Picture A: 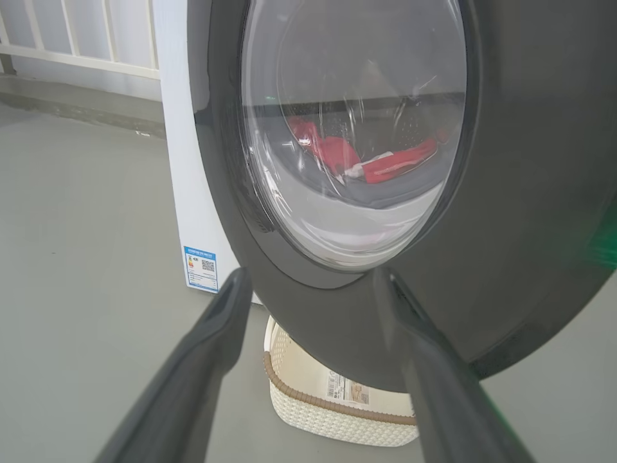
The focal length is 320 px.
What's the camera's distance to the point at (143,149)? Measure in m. 1.118
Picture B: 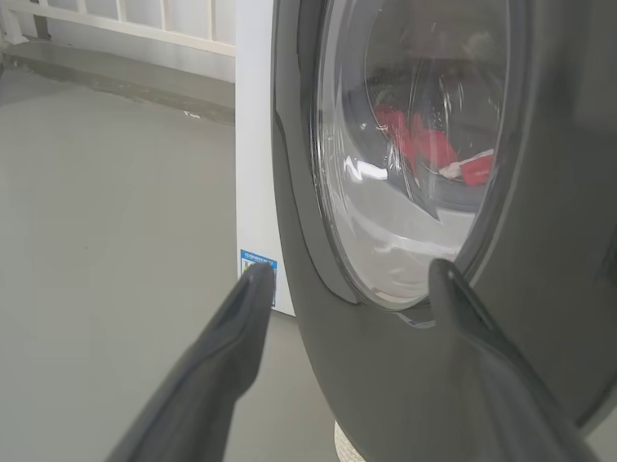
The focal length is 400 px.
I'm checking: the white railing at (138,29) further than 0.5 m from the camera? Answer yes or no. Yes
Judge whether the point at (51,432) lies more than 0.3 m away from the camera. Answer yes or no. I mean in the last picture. Yes
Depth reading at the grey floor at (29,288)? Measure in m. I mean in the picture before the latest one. 0.601
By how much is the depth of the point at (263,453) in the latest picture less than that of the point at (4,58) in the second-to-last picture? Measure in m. 0.660
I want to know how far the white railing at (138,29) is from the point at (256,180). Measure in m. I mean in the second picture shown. 1.017
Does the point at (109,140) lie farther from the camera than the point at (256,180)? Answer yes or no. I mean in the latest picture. Yes
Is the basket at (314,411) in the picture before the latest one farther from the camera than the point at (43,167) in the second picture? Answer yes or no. No
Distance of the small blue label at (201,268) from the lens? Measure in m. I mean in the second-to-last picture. 0.625
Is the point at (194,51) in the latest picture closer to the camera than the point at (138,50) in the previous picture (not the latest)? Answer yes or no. No
